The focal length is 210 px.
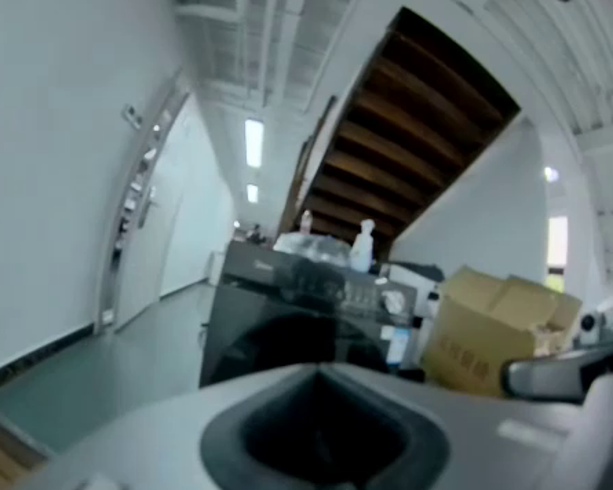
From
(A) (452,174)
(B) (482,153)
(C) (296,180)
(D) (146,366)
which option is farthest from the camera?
(C) (296,180)

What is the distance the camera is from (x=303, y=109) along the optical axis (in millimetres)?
1923

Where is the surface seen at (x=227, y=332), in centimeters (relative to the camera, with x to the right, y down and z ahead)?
(-20.3, 22.2, 48.6)

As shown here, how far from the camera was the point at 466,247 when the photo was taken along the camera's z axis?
1.558m

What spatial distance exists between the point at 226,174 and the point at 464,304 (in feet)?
13.179

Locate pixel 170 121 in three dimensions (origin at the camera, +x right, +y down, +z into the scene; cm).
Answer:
(-106.1, -98.0, 135.1)

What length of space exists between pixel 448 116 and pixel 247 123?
201.3 cm

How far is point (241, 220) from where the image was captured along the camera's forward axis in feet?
13.026

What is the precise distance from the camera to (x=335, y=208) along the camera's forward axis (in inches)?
86.41

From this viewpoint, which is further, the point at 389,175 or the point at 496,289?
the point at 389,175

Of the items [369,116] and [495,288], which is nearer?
[495,288]

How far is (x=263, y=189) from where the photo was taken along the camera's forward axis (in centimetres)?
431.3

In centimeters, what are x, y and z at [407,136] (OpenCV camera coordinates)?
(83.8, -93.1, 156.0)

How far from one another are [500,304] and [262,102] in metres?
2.426

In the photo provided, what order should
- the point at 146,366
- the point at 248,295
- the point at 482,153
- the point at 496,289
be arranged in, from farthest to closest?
the point at 482,153
the point at 146,366
the point at 496,289
the point at 248,295

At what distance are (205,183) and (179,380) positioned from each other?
99.49 inches

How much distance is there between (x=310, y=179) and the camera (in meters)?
1.905

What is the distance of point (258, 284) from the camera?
513 mm

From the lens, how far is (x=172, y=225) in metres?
2.044

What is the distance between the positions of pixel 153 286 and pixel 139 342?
30.34 inches

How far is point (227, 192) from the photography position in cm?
388.3

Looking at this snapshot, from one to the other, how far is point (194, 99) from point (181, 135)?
1.147 feet

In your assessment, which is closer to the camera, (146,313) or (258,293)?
(258,293)
